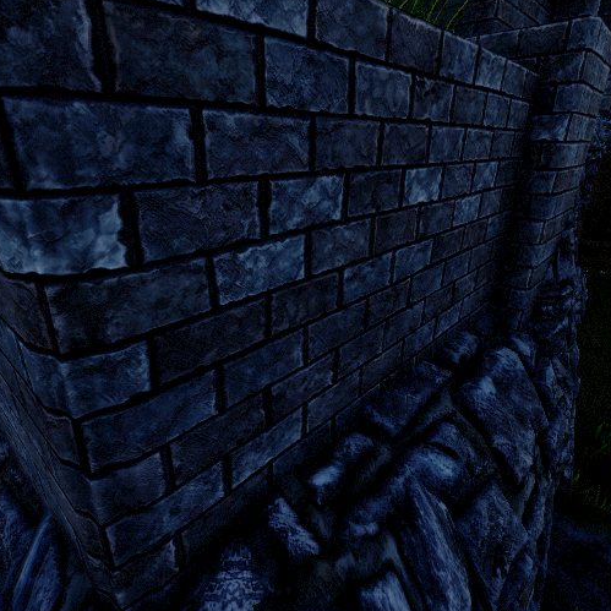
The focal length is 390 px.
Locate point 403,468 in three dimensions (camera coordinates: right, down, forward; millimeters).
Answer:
(480, 804, 1953)

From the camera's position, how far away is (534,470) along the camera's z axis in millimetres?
2889

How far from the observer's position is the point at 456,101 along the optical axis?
2011 millimetres

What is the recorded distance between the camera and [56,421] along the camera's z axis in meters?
1.03

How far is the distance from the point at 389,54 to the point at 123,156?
1148mm

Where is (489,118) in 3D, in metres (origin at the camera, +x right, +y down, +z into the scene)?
(1.08, -1.11, 2.39)

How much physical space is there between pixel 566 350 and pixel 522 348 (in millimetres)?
952

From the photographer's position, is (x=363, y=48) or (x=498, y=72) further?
(x=498, y=72)

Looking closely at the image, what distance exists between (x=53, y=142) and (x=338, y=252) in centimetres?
105

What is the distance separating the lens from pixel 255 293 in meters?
1.30

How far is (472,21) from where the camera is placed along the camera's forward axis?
164 inches

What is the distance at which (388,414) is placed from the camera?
7.00 ft

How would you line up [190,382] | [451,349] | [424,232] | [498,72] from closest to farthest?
[190,382]
[424,232]
[498,72]
[451,349]

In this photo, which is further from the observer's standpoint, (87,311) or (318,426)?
(318,426)

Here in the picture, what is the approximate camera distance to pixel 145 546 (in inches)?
48.3

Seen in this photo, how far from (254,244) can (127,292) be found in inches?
16.7

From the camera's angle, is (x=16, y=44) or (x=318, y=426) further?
(x=318, y=426)

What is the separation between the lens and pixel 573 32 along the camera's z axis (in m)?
2.70

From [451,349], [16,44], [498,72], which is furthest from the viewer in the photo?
[451,349]

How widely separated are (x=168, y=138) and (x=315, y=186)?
576 millimetres

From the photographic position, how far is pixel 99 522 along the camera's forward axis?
1.11 m

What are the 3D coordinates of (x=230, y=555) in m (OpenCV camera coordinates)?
(-0.28, 0.92, 1.43)

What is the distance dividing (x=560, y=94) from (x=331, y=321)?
8.35ft
